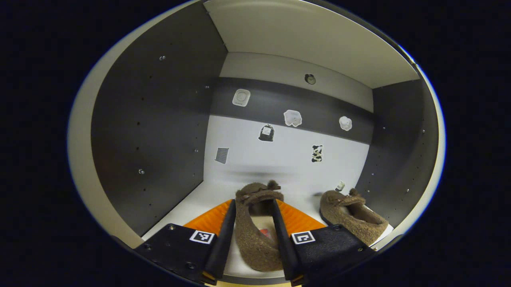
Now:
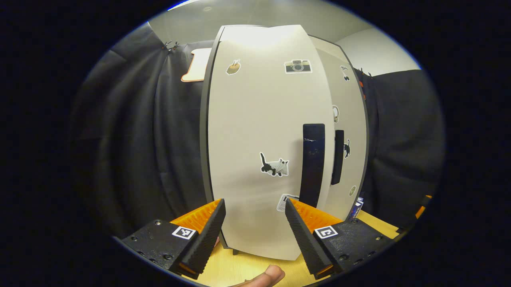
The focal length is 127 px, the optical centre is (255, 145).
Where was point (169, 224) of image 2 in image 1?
on the gripper
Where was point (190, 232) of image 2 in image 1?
on the gripper
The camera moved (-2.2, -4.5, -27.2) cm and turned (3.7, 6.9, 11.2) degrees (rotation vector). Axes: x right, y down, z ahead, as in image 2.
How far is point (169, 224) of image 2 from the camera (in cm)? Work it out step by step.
In image 1: it moves with the camera, so can't triangulate
Depth by eye ≈ 6.5 cm
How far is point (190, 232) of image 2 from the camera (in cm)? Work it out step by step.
In image 1: it moves with the camera, so can't triangulate
Depth by eye ≈ 6.3 cm
